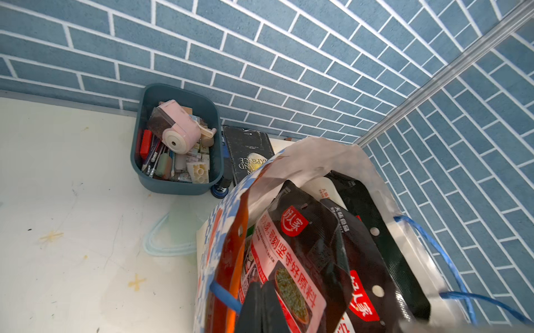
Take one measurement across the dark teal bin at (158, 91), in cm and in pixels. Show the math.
True size ≈ 23.9 cm
Edges: (172, 194), (187, 91)
Apparent size = √((187 − 172)² + (194 − 91)²) = 104 px
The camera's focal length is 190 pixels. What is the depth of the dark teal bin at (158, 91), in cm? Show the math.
Depth = focal length × true size ÷ apparent size = 190 × 23.9 ÷ 104 = 43.7 cm
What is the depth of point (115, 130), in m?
0.395
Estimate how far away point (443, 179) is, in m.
0.617
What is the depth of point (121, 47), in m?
0.347
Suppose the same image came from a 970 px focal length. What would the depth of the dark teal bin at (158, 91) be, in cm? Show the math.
Depth = focal length × true size ÷ apparent size = 970 × 23.9 ÷ 104 = 222.9 cm
